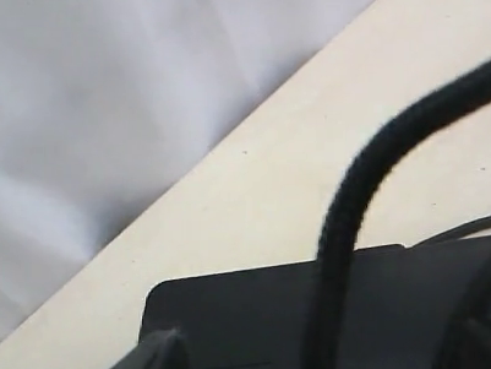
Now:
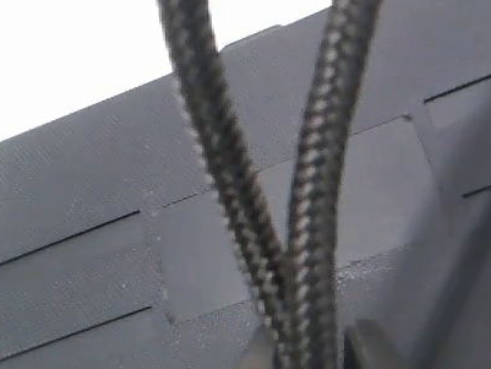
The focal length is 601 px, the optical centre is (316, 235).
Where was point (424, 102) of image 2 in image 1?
out of view
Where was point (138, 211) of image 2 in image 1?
[269, 362]
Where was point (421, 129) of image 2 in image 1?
out of view
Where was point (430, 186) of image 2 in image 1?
out of view
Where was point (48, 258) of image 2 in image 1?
out of view
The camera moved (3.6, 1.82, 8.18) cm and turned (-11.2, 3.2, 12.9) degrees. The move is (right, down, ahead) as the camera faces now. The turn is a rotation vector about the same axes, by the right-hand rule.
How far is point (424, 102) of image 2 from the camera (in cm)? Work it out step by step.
In image 1: out of view, so can't triangulate
Depth by eye ≈ 20.6 cm
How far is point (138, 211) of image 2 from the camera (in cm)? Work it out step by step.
In image 1: (269, 362)
Lens distortion: small
Without the rotation = (269, 362) rotated by (11.2, -3.2, -12.9) degrees = (253, 255)
Parallax in x = 253 − 138 = 115 px
Pixels from centre = 253 − 316 = -63 px
Depth = (focal length × move right − pixels from centre × move ahead) / parallax = (601 × 3.6 − (-63) × 8.18) / 115 = (2163.6 − (-515.34)) / 115 = 2678.94 / 115 = 23.3 cm
